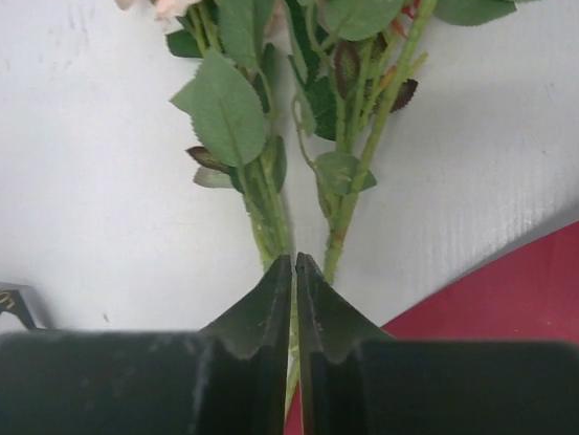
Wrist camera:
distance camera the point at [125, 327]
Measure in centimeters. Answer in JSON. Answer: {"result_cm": 26.7}
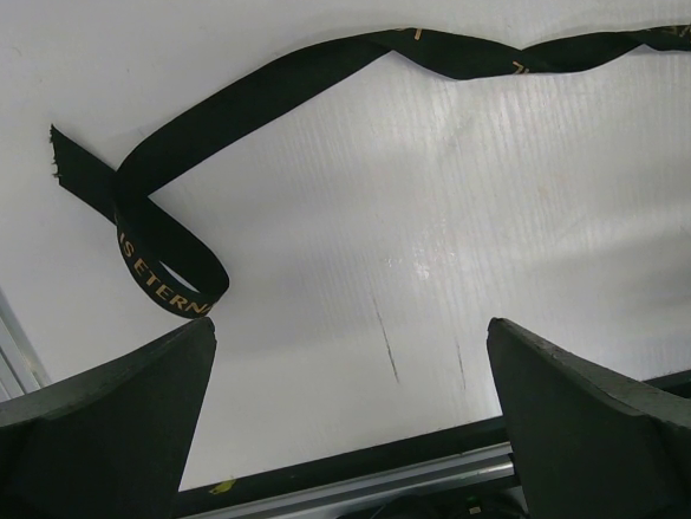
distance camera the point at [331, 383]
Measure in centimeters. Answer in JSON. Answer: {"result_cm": 28.9}
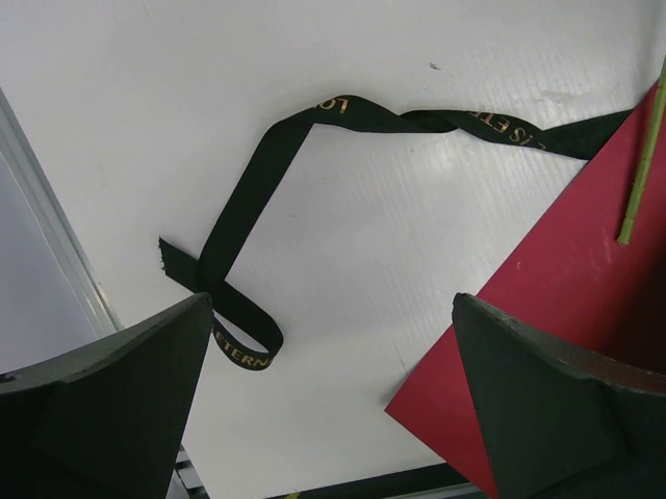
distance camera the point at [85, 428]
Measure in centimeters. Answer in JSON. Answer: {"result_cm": 7.5}
